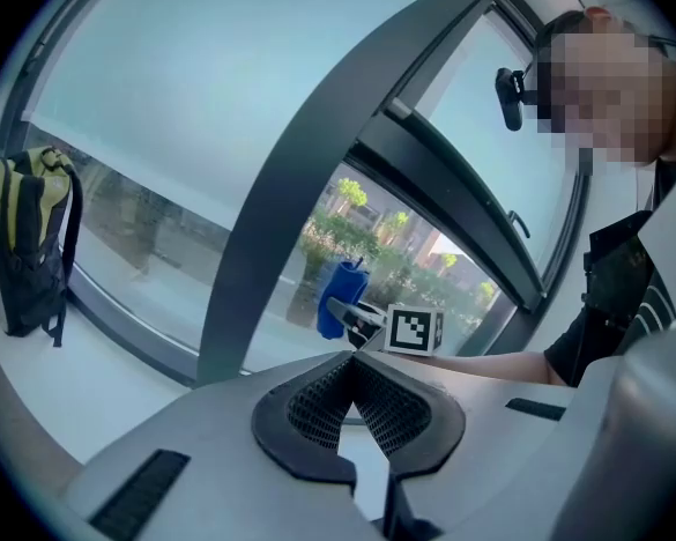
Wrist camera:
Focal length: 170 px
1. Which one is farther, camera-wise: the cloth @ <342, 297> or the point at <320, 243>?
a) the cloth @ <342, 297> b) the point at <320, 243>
b
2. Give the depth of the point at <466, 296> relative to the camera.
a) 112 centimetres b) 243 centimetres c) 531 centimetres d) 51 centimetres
d
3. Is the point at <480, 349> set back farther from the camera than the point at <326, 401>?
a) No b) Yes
b
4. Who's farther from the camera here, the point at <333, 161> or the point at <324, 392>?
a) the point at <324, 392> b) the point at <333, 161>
b
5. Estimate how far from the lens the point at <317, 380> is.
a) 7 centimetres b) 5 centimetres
a
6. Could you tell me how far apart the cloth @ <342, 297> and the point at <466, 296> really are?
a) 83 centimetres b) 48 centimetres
b
